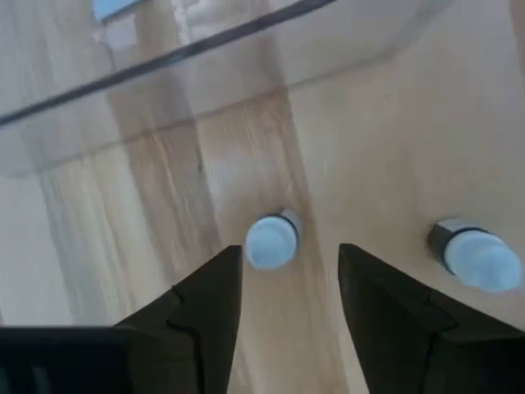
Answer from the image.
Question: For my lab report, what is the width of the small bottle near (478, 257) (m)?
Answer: 0.019

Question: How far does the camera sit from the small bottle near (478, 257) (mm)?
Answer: 114

